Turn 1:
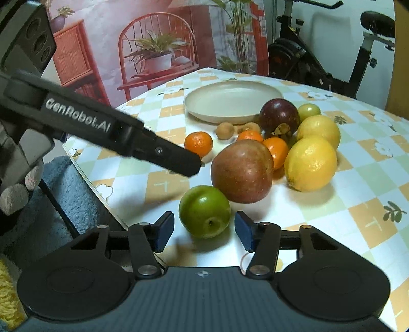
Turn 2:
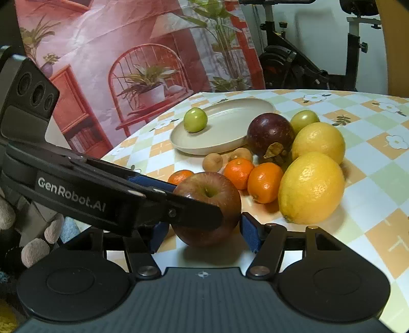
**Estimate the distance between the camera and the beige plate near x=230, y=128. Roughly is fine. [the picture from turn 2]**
Maybe 33 cm.

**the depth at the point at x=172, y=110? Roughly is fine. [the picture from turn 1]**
I'd say 39 cm.

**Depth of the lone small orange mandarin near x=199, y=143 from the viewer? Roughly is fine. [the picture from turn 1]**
Around 24 cm.

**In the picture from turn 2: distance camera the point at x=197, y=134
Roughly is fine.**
Maybe 35 cm.

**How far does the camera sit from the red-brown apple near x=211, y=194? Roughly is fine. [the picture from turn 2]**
13 cm from the camera.

